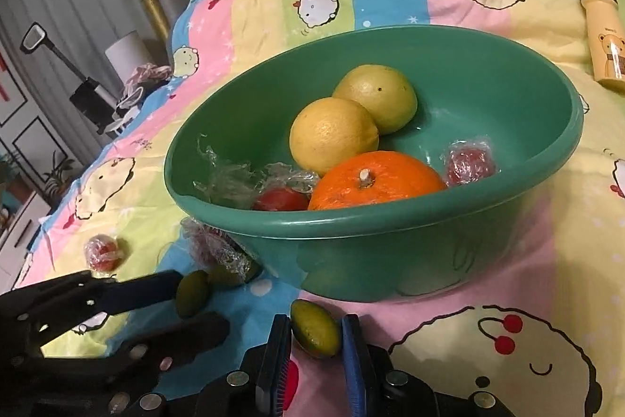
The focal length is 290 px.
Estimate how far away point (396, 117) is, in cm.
17.7
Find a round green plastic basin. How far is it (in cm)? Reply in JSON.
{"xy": [482, 231], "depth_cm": 7.4}
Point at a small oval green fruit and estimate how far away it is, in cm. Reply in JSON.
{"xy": [315, 327], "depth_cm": 11.3}
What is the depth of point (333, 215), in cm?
6.5
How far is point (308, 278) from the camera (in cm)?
10.4
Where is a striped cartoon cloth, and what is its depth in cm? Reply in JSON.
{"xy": [553, 285], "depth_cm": 10.1}
